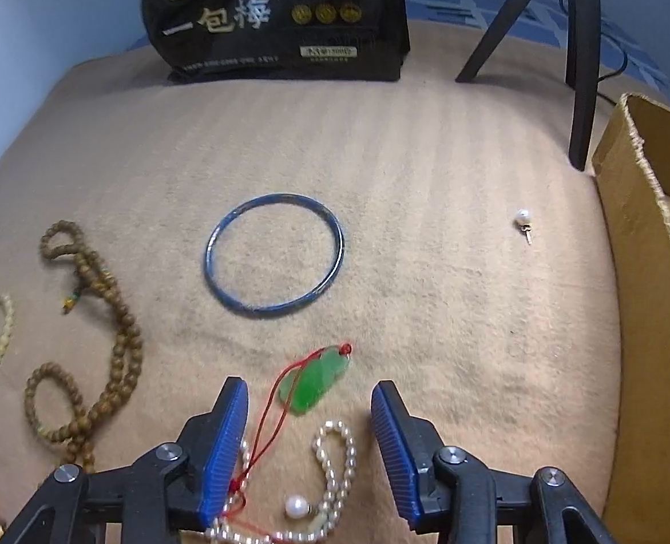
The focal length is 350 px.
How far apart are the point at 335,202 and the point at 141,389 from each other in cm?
13.7

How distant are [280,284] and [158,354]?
0.07 meters

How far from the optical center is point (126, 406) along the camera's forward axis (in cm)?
13.6

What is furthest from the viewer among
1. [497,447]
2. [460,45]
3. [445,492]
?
[460,45]

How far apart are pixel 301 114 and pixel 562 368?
0.739 ft

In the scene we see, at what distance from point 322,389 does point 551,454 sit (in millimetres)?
101

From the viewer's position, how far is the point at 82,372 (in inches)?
5.80

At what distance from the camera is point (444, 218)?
0.576 feet

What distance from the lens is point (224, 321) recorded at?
156 millimetres

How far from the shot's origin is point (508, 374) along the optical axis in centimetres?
13.0

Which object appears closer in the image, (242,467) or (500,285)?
(242,467)

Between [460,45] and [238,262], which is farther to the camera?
[460,45]

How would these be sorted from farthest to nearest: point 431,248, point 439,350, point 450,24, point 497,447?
point 450,24
point 431,248
point 439,350
point 497,447

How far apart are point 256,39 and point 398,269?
24.1 centimetres

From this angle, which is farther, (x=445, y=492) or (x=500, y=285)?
(x=500, y=285)

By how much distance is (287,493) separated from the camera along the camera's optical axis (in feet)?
0.38

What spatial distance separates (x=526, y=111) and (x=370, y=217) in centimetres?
17.3

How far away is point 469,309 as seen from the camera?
14.8 centimetres

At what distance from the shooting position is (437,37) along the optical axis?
11.70 inches

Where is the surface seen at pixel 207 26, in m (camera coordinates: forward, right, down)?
(0.251, -0.110, -0.230)

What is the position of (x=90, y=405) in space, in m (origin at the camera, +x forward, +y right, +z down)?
(0.137, -0.123, 0.066)

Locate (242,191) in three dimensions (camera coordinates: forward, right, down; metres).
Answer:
(0.199, -0.054, -0.048)

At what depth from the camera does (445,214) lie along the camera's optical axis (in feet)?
0.58
